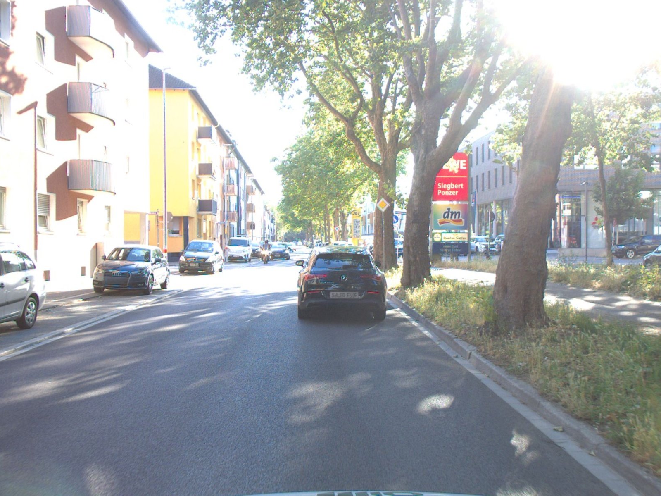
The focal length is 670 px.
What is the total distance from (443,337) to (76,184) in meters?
18.5

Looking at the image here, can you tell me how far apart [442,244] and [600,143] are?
9.72 metres

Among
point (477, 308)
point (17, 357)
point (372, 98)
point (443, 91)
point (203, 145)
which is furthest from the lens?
point (203, 145)

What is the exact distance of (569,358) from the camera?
758cm

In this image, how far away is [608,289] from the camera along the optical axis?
16053 millimetres

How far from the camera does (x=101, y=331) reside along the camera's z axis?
1202cm

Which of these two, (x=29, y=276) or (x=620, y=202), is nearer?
(x=29, y=276)

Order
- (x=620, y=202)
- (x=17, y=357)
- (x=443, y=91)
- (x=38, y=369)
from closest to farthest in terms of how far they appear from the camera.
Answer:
(x=38, y=369), (x=17, y=357), (x=443, y=91), (x=620, y=202)

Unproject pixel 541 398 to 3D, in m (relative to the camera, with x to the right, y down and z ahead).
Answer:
(2.06, 1.39, 6.50)

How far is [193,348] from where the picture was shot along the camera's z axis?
32.0ft

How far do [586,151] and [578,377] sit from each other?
3385 centimetres

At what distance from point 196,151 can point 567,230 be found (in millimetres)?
34039

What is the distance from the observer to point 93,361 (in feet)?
29.2

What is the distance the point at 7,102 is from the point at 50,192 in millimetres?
3768

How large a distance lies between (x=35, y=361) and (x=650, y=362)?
7.66 m

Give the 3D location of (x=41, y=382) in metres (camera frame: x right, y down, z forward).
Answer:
(-3.28, 1.45, 7.61)

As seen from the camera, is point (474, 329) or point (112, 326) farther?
point (112, 326)

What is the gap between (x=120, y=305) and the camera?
55.7 feet

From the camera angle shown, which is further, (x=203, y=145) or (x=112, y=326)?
(x=203, y=145)

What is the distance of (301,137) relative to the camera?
68.0 m

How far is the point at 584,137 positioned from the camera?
34750 mm

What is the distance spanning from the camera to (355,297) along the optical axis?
40.5 feet

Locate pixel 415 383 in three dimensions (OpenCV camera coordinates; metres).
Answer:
(0.93, 1.41, 7.30)
